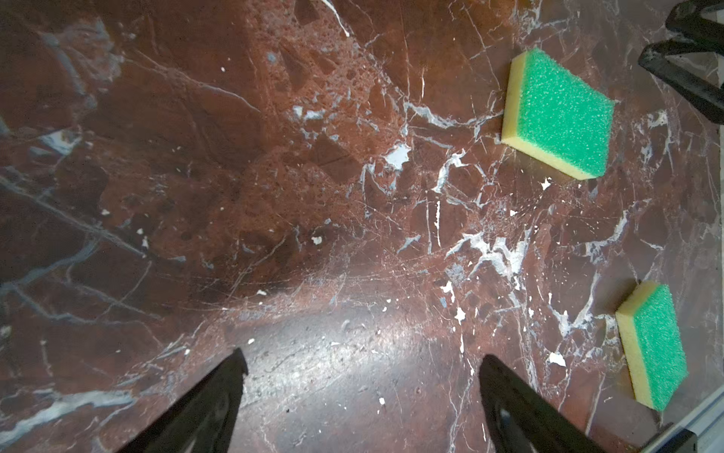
Query: How far must the arm move sideways so the gripper is aligned with the marble near [267, 187] in m?
Result: Left by 0.053 metres
Query: Estimate the sideways and vertical offset of the green sponge near [559, 115] from the gripper's line of sight. Measure in m.
Result: Right by 0.166 metres, up by 0.069 metres
Query: Compute the distance along the gripper's forward axis from the finger tips to the marble near [267, 187]. Measure in m.
Result: About 0.077 metres
Query: What's the camera depth reading for the green sponge near [559, 115] in m?
Result: About 0.211 metres
